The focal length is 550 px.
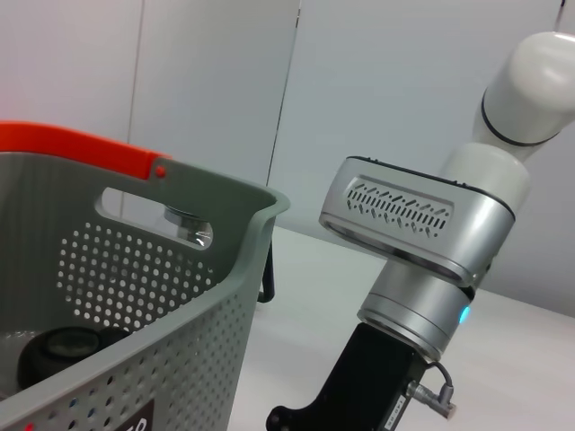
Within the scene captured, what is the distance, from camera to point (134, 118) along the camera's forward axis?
0.61 meters

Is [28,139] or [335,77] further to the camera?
[335,77]

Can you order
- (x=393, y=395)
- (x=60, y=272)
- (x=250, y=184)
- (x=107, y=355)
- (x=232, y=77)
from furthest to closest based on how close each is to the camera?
(x=232, y=77)
(x=60, y=272)
(x=250, y=184)
(x=393, y=395)
(x=107, y=355)

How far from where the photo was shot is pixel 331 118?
932 mm

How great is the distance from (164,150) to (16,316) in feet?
0.91

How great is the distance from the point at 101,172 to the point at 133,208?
0.728 feet

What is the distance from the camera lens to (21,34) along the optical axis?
1.488 feet

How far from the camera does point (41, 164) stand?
45.4cm

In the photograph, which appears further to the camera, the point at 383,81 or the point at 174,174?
the point at 383,81

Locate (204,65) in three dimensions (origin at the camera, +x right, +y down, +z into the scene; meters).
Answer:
(-0.099, -0.197, 0.706)

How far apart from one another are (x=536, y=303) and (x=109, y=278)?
2.335 feet

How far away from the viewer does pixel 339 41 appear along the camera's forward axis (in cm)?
89.6

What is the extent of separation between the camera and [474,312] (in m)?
0.76

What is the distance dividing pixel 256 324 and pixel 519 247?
0.51 metres

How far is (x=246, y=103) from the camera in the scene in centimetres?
84.0

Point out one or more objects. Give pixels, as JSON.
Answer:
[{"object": "grey-green storage bin", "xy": [193, 297]}]

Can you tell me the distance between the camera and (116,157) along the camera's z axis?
0.44m

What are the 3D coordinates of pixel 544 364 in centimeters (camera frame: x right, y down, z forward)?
(31.0, 17.1, 65.2)
